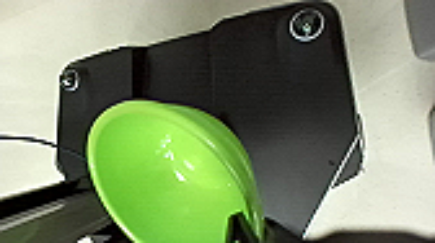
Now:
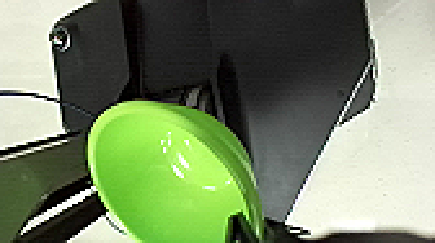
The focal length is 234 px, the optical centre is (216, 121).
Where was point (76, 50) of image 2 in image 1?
[82, 92]
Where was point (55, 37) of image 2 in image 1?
[65, 79]
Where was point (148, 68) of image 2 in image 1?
hidden
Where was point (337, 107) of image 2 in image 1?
[328, 173]
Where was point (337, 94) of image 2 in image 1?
[328, 162]
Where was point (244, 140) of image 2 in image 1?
hidden
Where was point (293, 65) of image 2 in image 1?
[288, 131]
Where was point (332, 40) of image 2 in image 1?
[323, 112]
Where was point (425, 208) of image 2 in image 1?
out of view
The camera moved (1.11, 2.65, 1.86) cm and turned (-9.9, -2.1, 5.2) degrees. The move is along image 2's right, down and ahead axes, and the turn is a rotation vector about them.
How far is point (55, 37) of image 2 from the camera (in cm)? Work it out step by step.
Same point in image 1: (65, 79)
Lens distortion: small
Corrected for the turn = (65, 79) rotated by (9.9, 2.1, -5.2) degrees = (66, 51)
Disparity in y = 51 - 37 = 14 px
Pixels from centre = 51 - 121 = -70 px
Depth = (focal length * move down - pixels from centre * move ahead) / disparity = (234 * 2.65 - (-70) * 1.86) / 14 = (620.1 - (-130.2)) / 14 = 750.3 / 14 = 53.6 cm
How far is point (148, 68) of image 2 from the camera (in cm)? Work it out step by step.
Same point in image 1: hidden, so can't triangulate
Estimated depth ~ 50.4 cm
